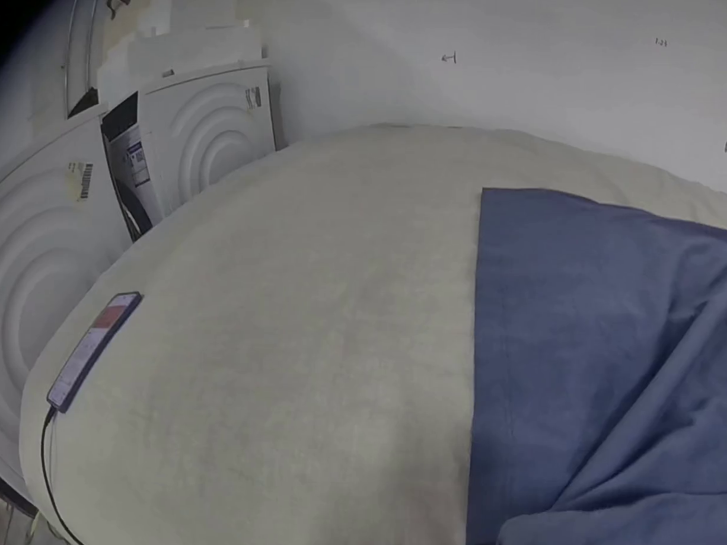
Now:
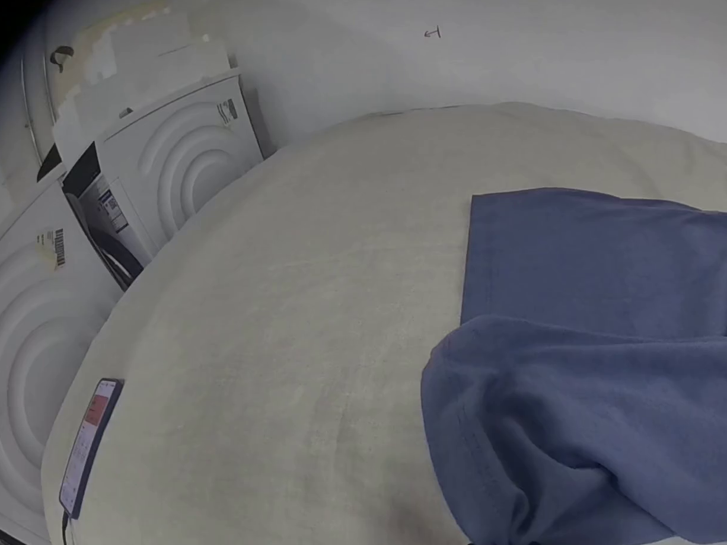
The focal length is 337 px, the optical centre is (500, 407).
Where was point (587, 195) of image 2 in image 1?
[573, 198]
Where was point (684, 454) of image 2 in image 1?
[647, 343]
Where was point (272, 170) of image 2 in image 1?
[293, 154]
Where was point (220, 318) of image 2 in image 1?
[260, 245]
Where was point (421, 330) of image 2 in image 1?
[447, 259]
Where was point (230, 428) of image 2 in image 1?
[272, 311]
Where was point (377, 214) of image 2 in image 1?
[403, 191]
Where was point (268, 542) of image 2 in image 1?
[303, 384]
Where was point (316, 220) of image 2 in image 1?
[348, 190]
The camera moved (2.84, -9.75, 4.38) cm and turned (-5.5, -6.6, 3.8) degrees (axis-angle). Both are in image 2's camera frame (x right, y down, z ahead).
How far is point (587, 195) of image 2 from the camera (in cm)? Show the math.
Same point in image 1: (573, 198)
Lens distortion: too large to triangulate
Depth ≈ 29.7 cm
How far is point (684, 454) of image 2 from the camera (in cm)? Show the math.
Same point in image 1: (647, 343)
Lens distortion: too large to triangulate
Depth ≈ 15.9 cm
